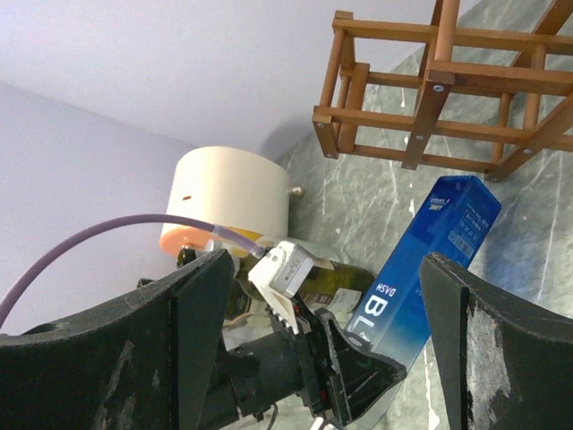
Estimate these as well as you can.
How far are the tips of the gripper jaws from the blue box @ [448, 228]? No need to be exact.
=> 0.27 meters
